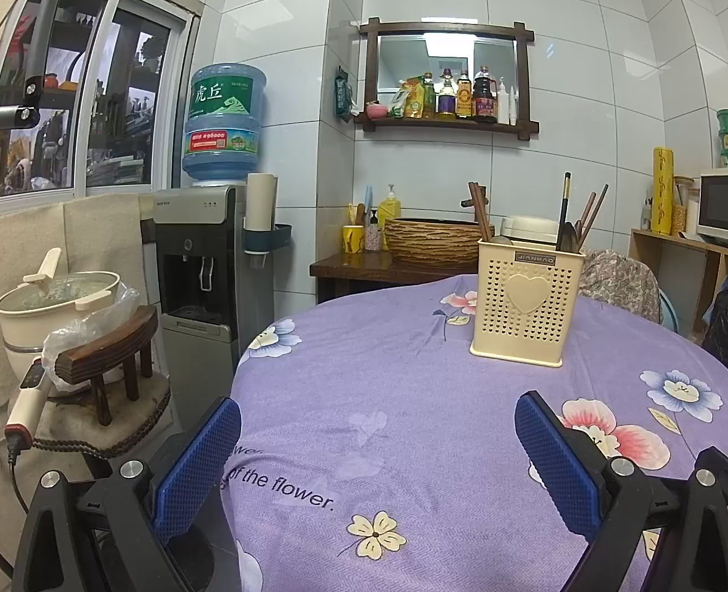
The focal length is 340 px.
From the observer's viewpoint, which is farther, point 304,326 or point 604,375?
point 304,326

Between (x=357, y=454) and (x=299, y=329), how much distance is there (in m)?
0.284

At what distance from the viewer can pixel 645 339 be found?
467 millimetres

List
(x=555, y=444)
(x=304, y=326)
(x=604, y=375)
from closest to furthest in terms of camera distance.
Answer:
(x=555, y=444) → (x=604, y=375) → (x=304, y=326)

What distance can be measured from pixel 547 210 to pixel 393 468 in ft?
4.490

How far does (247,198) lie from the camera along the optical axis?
0.923 m

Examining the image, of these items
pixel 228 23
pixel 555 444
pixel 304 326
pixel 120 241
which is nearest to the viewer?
pixel 555 444

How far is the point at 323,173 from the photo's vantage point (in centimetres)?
113.0

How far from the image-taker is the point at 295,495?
0.216 metres

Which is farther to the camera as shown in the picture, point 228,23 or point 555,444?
point 228,23

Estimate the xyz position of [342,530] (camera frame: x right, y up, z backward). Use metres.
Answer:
(-0.015, -0.153, -0.186)

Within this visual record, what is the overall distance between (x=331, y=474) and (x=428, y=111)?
1.355m

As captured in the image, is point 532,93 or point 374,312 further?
point 532,93

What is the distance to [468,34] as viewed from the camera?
112.4 centimetres

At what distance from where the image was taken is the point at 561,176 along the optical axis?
1.219 metres

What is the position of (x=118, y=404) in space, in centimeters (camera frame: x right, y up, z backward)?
(-40.9, -17.8, -44.0)

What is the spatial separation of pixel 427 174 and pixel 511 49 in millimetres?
735

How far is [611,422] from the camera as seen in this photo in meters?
0.274

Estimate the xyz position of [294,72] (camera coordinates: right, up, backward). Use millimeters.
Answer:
(-252, 784, -1000)

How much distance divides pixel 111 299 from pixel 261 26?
116.1 cm

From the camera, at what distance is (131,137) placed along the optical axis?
2.924ft

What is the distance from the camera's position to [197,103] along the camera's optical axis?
0.852 m

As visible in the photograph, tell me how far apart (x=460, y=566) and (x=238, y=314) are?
961mm
